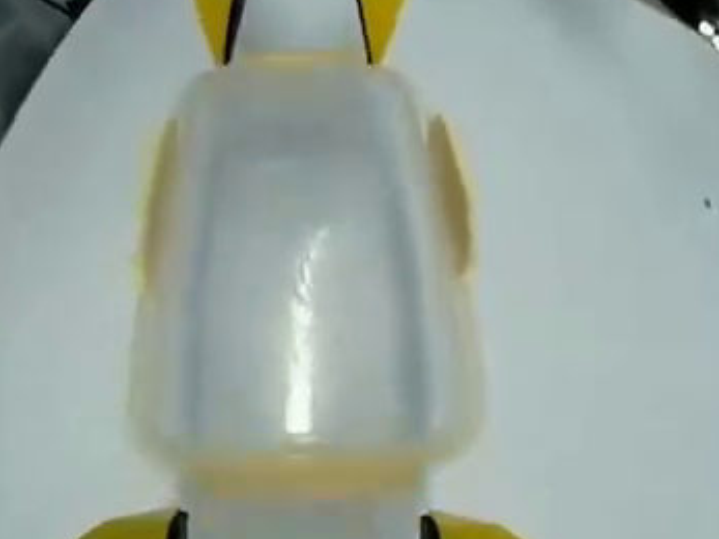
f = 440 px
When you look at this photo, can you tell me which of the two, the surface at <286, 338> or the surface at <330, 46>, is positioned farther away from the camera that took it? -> surface at <330, 46>
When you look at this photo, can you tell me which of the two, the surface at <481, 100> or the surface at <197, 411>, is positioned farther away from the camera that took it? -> surface at <481, 100>
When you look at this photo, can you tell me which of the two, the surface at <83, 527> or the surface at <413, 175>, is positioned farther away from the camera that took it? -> surface at <413, 175>
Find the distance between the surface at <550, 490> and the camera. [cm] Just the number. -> 17.8
